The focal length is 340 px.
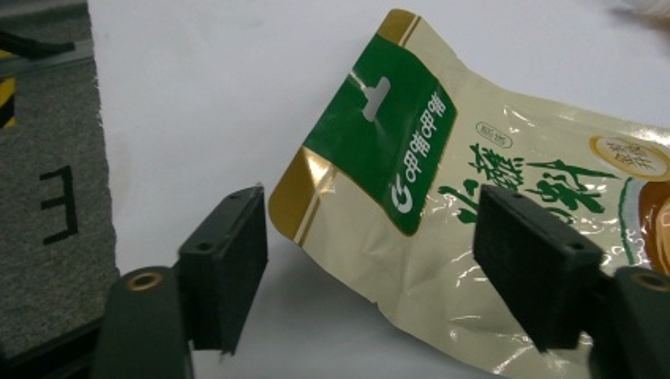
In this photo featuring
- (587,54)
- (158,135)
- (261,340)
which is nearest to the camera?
(261,340)

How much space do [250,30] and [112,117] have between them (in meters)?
0.082

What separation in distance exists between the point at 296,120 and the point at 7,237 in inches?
36.21

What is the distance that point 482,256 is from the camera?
0.094m

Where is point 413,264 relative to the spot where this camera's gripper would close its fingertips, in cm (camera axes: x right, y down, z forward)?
(1.8, 1.9, 1.0)

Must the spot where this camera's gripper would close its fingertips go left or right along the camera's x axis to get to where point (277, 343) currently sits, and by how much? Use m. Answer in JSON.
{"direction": "left", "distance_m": 0.028}

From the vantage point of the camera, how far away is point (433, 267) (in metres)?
0.125

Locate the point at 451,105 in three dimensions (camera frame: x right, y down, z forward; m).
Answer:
(0.052, -0.038, 0.154)

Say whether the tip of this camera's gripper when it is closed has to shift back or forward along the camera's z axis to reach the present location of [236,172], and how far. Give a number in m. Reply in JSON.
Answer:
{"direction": "forward", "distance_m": 0.027}

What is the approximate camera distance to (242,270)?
0.256ft

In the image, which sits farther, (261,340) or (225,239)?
(261,340)

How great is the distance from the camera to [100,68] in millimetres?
167

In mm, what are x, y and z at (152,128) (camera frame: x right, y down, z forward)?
(-81, -27, 150)

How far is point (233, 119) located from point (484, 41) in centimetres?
14.2

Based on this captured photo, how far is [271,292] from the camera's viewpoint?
0.388 feet

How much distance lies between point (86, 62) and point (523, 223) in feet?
4.186

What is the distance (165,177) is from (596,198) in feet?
0.586

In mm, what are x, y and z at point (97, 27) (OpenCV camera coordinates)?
(-127, -86, 181)

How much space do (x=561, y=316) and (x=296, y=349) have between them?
0.076 metres

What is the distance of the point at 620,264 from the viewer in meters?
0.129

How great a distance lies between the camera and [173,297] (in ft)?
0.197

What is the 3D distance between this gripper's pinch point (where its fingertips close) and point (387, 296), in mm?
29

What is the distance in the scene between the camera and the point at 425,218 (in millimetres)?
132

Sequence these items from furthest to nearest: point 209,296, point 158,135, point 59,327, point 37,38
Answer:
point 37,38 → point 59,327 → point 158,135 → point 209,296

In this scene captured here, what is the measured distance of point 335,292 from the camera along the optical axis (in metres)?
0.119

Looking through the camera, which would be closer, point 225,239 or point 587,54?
point 225,239

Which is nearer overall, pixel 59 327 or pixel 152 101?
pixel 152 101
